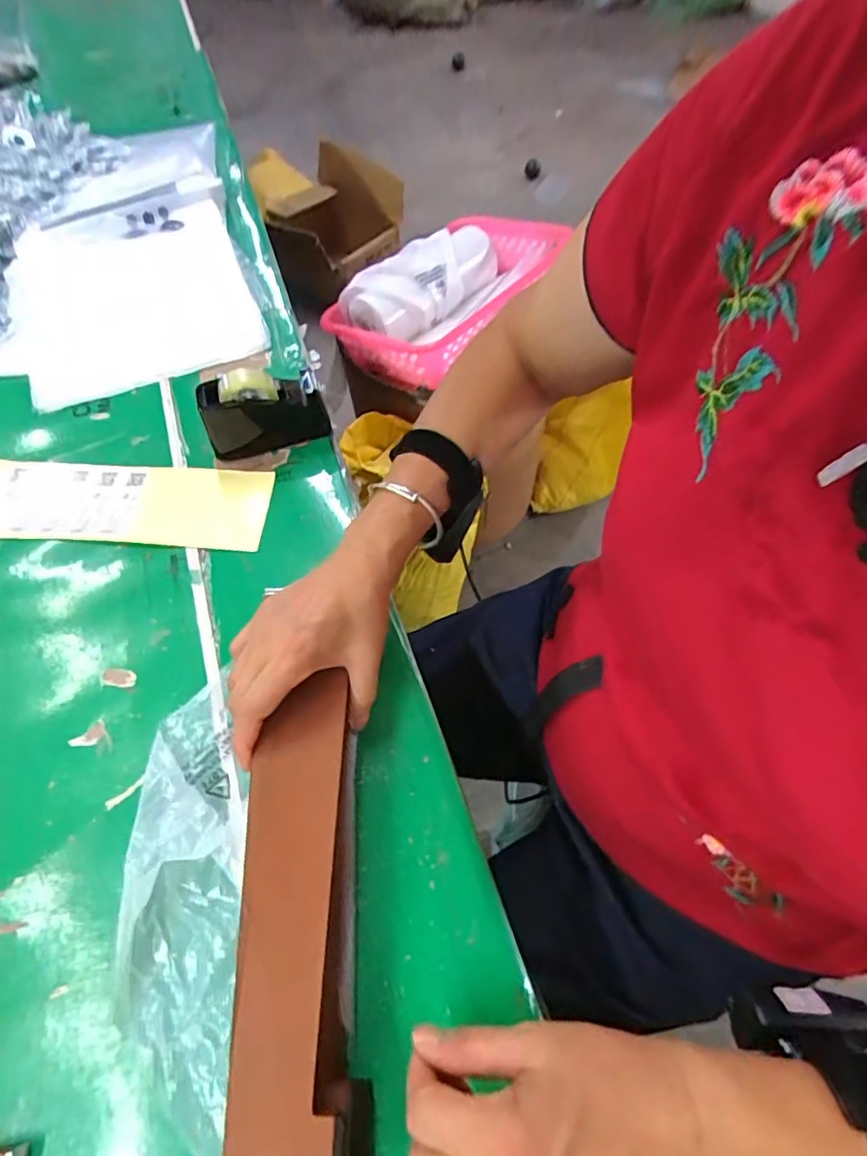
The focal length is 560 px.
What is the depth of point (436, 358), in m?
0.833
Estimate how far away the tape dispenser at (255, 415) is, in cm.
54.8
